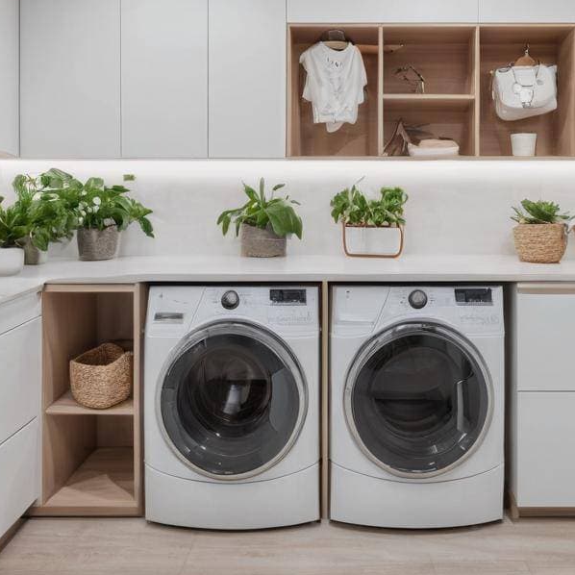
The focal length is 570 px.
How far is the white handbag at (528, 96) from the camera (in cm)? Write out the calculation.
Edge pixels: (491, 92), (557, 92)
True size ≈ 30.2 cm
Size in the image = 557 - 491 = 66 px
Distance = focal length · true size / size in the image = 570 · 30.2 / 66 = 260.8 cm
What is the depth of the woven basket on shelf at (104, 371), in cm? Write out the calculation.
Edge pixels: (101, 343), (101, 410)
True size ≈ 25.9 cm
Size in the image = 410 - 343 = 67 px
Distance = focal length · true size / size in the image = 570 · 25.9 / 67 = 220.3 cm
